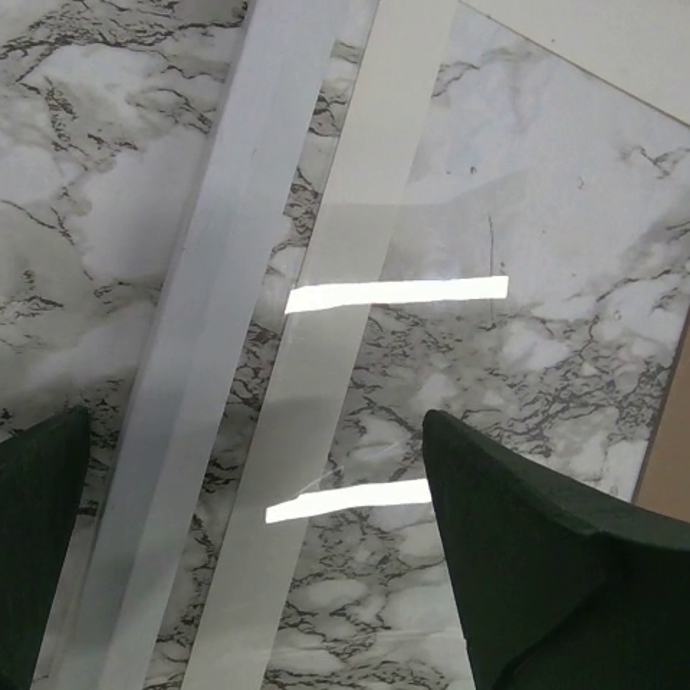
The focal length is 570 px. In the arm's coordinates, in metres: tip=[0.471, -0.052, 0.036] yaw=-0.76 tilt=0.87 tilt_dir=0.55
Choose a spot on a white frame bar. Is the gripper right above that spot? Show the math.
White frame bar: pixel (213, 281)
Going straight down, the gripper lands at: (239, 413)
Gap right in the image ~ -0.008 m
Gap up in the image ~ 0.039 m
Image right, in the arm's axes = (cos(yaw), sin(yaw)) = (cos(-0.76), sin(-0.76)) = (0.725, -0.689)
Image up, in the arm's axes = (-sin(yaw), cos(yaw)) = (0.689, 0.725)
Move = gap right * image right + gap up * image up = -0.008 * (0.725, -0.689) + 0.039 * (0.689, 0.725) = (0.021, 0.034) m
Target = tip + move = (0.471, -0.052) + (0.021, 0.034) = (0.492, -0.018) m
Distance to move = sqrt(0.021**2 + 0.034**2) = 0.040 m
Lined up (within 0.02 m)? 0.040 >= 0.02, so no
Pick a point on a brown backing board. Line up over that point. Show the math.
Brown backing board: pixel (686, 482)
Going straight down, the gripper lands at: (239, 413)
Gap right in the image ~ 0.180 m
Gap up in the image ~ -0.034 m
Image right, in the arm's axes = (cos(yaw), sin(yaw)) = (cos(-0.76), sin(-0.76)) = (0.725, -0.689)
Image up, in the arm's axes = (-sin(yaw), cos(yaw)) = (0.689, 0.725)
Move = gap right * image right + gap up * image up = 0.180 * (0.725, -0.689) + (-0.034) * (0.689, 0.725) = (0.107, -0.149) m
Target = tip + move = (0.471, -0.052) + (0.107, -0.149) = (0.578, -0.201) m
Distance to move = sqrt(0.107**2 + (-0.149)**2) = 0.183 m
Lined up before moving (within 0.02 m)? 0.183 >= 0.02, so no
